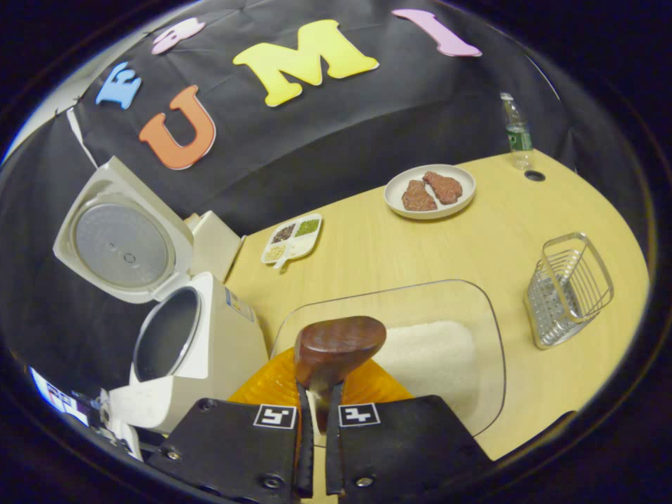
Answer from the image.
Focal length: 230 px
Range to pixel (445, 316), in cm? 25.2 centimetres.
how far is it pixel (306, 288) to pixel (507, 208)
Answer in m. 0.428 metres.
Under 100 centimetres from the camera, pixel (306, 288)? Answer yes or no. Yes.
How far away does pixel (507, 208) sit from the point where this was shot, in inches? 12.9 inches.
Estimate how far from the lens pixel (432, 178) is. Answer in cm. 47.3 centimetres.
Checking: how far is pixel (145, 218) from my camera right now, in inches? 8.8 inches.
